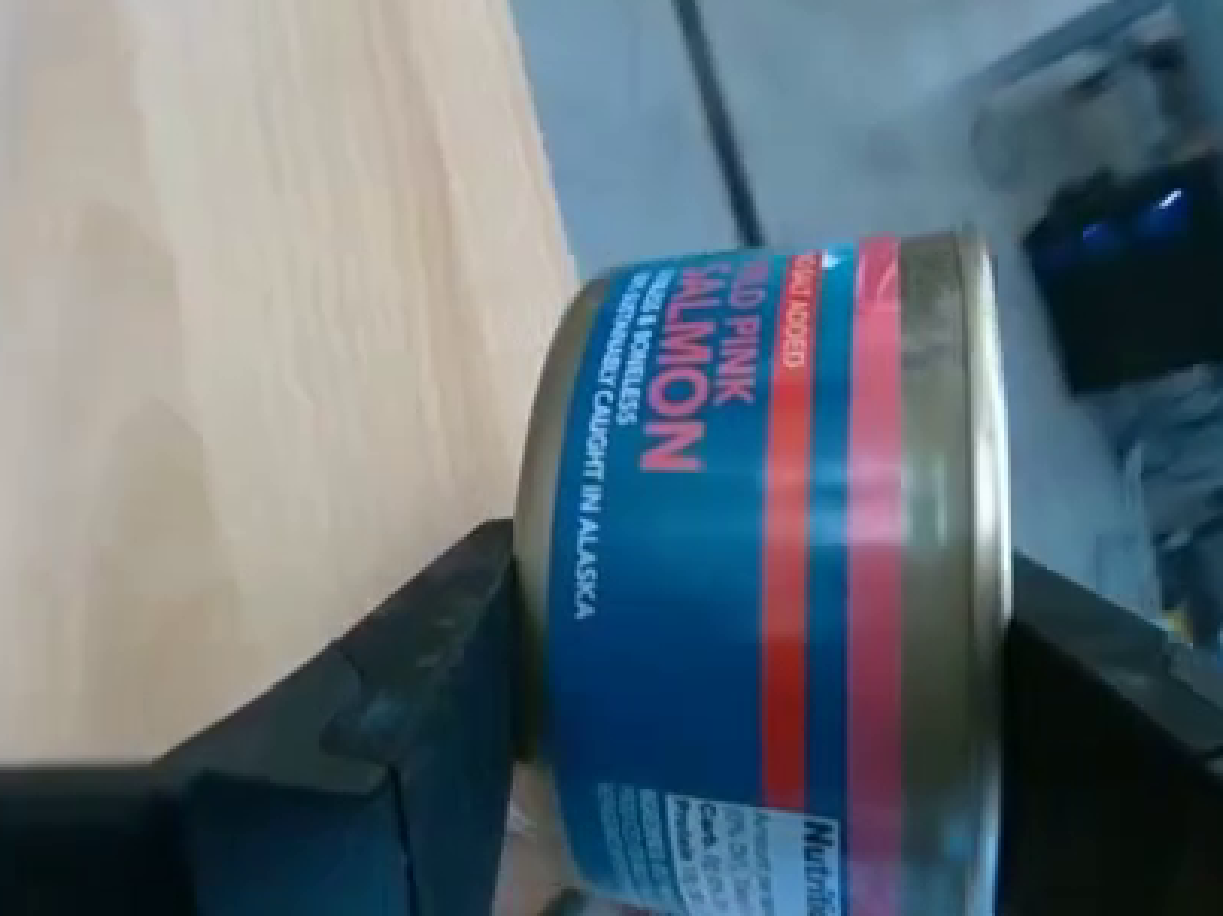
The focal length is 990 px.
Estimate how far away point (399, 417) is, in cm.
26.2
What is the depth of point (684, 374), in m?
0.091
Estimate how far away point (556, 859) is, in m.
0.100
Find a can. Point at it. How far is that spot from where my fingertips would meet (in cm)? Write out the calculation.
Where the fingertips would meet: at (701, 581), depth ≈ 10.9 cm
Can: at (763, 501), depth ≈ 8.4 cm
Ahead = object depth − fingertip depth = 8.4 − 10.9 = -2.5 cm
Right of the fingertips ≈ 0.3 cm
Down from the fingertips ≈ -1.1 cm
Total distance = √(ahead² + right² + down²) = √((-2.5)² + 0.3² + (-1.1)²) = 2.7 cm
